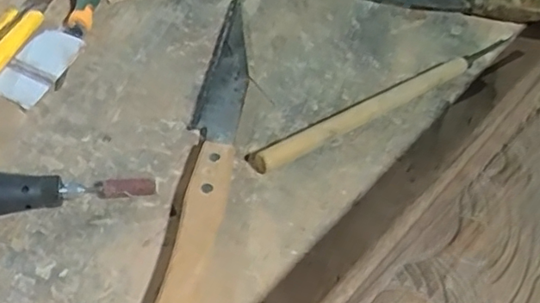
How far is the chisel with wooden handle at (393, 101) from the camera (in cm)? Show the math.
Edges: (250, 164), (511, 38)
Physical size ≈ 20.8 cm
Size in the image = sqrt((511 - 250)^2 + (164 - 38)^2) = 290 px
Focal length ≈ 560 px
Depth = focal length * physical size / size in the image = 560 * 20.8 / 290 = 40.2 cm
